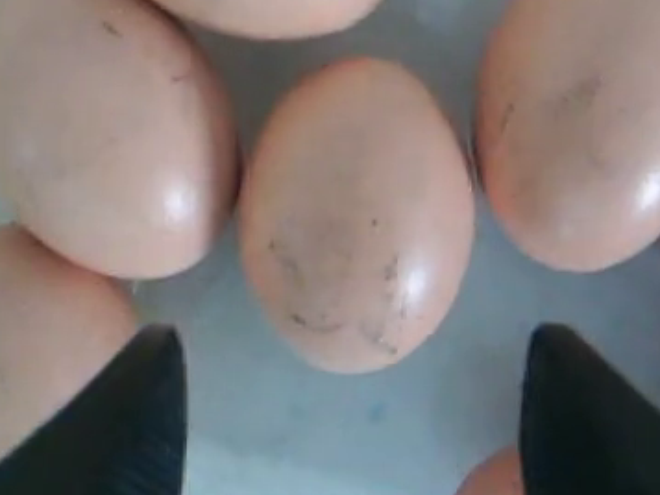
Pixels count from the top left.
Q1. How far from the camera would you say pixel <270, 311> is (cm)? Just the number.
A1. 15.9

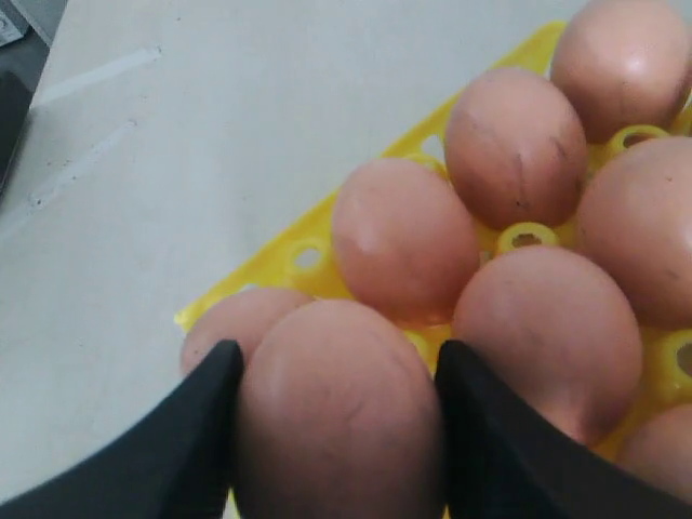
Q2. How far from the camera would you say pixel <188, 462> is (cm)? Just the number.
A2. 7.9

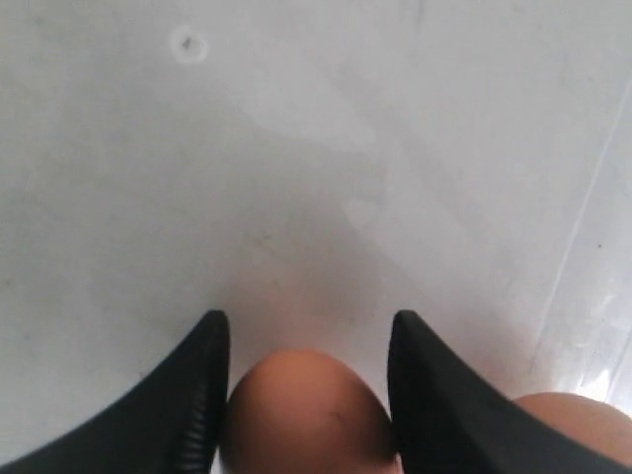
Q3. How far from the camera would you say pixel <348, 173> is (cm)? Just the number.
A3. 12.0

